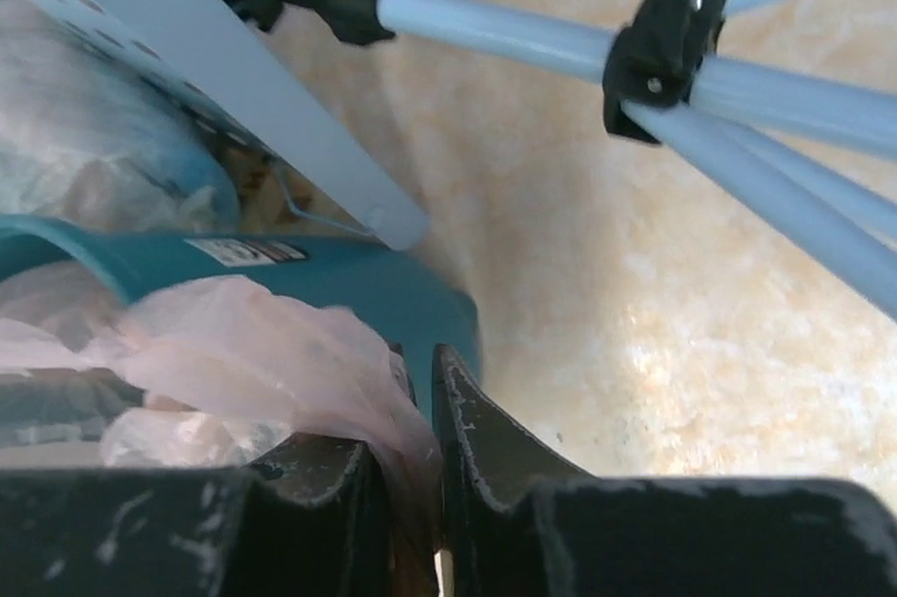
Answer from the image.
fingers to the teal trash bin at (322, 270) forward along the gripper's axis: 13 cm
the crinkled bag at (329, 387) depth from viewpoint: 11 cm
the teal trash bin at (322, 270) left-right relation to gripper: Left
